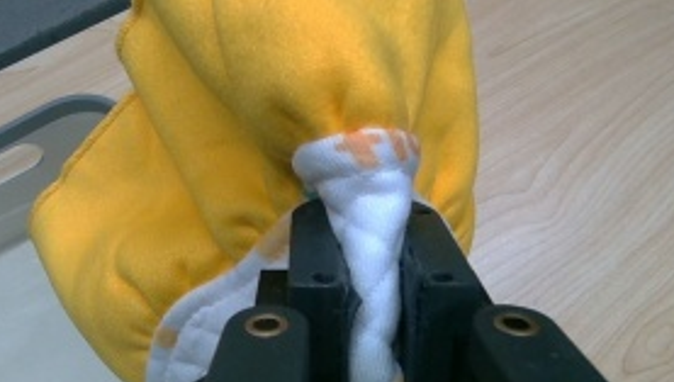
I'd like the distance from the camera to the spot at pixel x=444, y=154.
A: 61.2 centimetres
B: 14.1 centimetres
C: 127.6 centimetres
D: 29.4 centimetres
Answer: B
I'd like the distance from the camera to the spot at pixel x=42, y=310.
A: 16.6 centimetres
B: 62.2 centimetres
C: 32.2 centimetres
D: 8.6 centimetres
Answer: C
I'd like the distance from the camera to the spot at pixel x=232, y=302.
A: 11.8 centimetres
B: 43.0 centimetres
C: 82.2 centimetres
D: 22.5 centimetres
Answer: A
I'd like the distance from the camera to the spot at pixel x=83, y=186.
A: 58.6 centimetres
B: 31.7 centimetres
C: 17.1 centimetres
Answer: C
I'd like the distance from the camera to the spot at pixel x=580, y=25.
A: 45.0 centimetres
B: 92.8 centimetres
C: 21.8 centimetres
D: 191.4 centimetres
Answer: A
